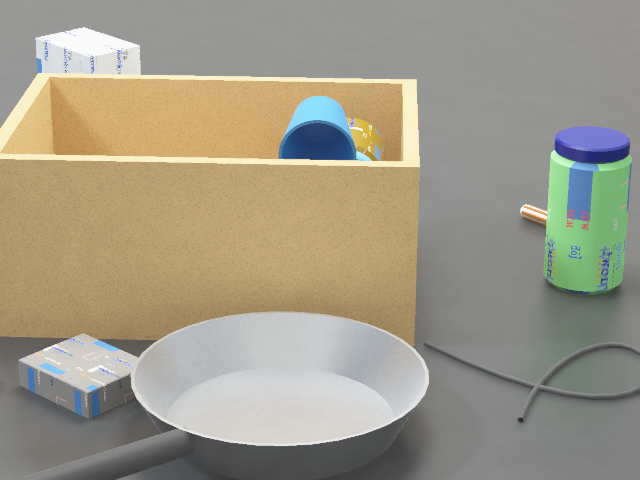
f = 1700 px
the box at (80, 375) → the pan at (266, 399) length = 16 centimeters
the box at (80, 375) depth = 140 centimeters
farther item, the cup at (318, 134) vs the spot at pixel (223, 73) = the spot at pixel (223, 73)
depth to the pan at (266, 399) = 141 centimeters
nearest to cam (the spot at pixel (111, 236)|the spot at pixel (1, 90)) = the spot at pixel (111, 236)
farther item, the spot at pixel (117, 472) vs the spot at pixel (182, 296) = the spot at pixel (182, 296)
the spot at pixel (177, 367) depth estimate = 143 centimeters
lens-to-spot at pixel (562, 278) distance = 162 centimeters
